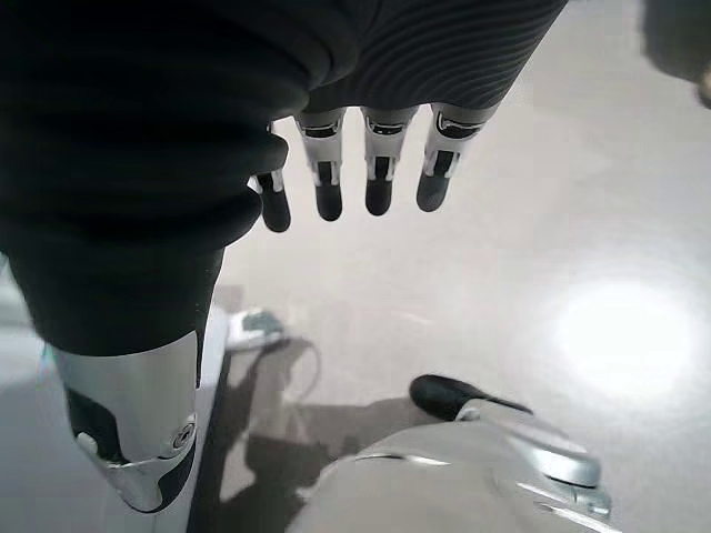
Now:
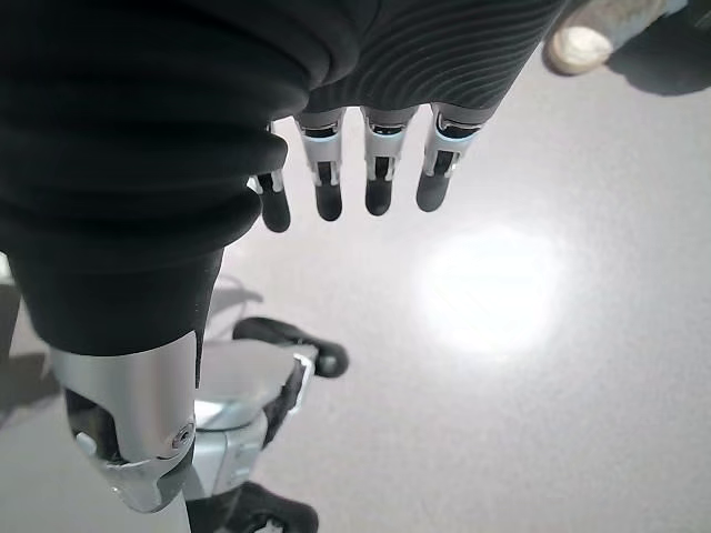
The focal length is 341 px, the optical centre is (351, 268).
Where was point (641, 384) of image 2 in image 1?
out of view
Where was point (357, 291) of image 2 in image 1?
[543, 339]
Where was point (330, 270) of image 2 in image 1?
[510, 318]
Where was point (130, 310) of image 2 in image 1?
on the gripper
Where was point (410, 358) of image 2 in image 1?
[617, 414]
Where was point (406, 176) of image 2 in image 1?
[586, 217]
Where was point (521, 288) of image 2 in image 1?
out of view
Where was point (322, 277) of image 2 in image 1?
[502, 325]
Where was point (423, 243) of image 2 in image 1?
[617, 286]
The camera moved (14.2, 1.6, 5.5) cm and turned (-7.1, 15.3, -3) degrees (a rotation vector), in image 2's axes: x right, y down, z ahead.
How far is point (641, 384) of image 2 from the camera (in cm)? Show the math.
In image 1: out of view, so can't triangulate
Depth by eye ≈ 56.0 cm
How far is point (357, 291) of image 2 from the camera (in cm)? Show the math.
In image 1: (543, 339)
Lens distortion: small
Corrected for the turn = (543, 339) rotated by (7.1, -15.3, 3) degrees = (432, 297)
Shift in x = 432 − 357 = 75 px
Pixels from centre = 432 − 351 = 81 px
Depth = (focal length × move right − pixels from centre × move ahead) ÷ shift = (341 × 14.2 − 81 × 5.5) ÷ 75 = (4842.2 − 445.5) ÷ 75 = 4396.7 ÷ 75 = 58.6 cm
